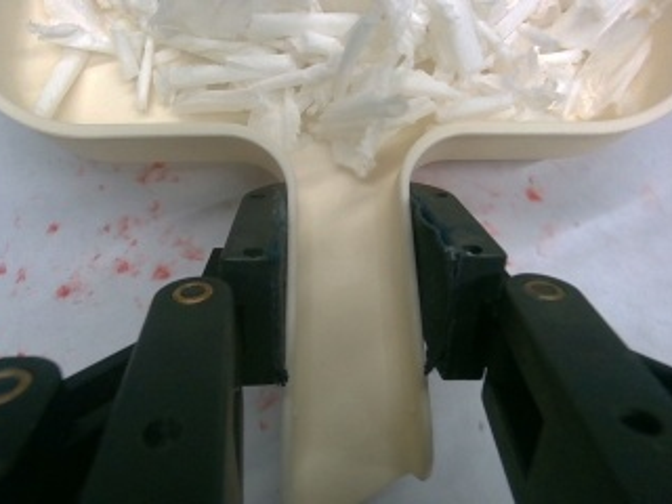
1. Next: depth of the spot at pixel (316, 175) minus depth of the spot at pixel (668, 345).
-0.8 in
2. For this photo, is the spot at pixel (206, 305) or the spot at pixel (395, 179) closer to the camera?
the spot at pixel (206, 305)
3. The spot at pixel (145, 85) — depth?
4.2 in
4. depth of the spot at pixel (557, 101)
4.3 in
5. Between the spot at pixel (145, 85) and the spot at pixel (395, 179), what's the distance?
2.5 in
